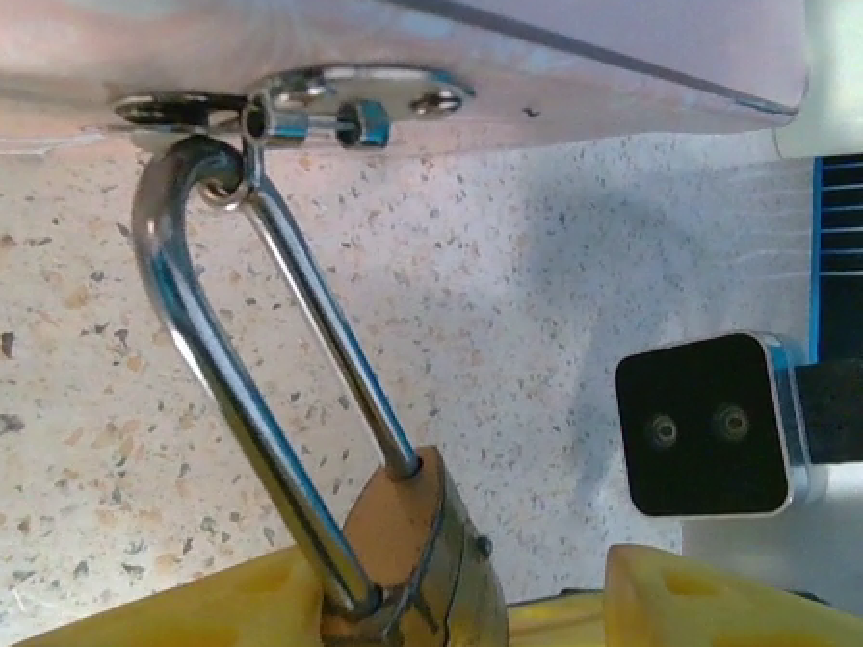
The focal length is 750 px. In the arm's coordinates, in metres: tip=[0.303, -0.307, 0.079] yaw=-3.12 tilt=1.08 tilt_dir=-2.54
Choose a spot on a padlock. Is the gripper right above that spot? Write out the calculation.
Padlock: at (418, 590)
Where the gripper would land: (476, 584)
Gap right in the image: about -0.017 m
Gap up in the image: about 0.005 m
Image right, in the arm's axes = (cos(yaw), sin(yaw)) = (cos(-3.12), sin(-3.12)) = (-1.000, -0.022)
Image up, in the arm's axes = (-sin(yaw), cos(yaw)) = (0.022, -1.000)
Move = gap right * image right + gap up * image up = -0.017 * (-1.000, -0.022) + 0.005 * (0.022, -1.000) = (0.017, -0.005) m
Target = tip + move = (0.303, -0.307) + (0.017, -0.005) = (0.320, -0.312) m
Length of the move = sqrt(0.017^2 + (-0.005)^2) = 0.018 m
Lined up (within 0.02 m)? 0.018 < 0.02, so yes
